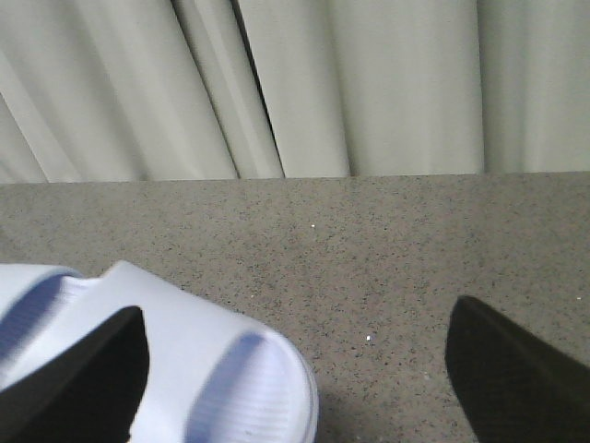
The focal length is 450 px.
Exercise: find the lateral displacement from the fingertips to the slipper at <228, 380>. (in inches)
It's 1.3 inches left.

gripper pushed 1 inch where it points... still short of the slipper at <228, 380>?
yes

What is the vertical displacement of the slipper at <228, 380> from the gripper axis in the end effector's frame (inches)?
A correction of 3.4 inches down.

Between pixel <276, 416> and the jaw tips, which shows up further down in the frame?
Pixel <276, 416> is further down in the frame.

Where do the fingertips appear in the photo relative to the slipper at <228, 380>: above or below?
The fingertips appear above the slipper at <228, 380> in the photo.

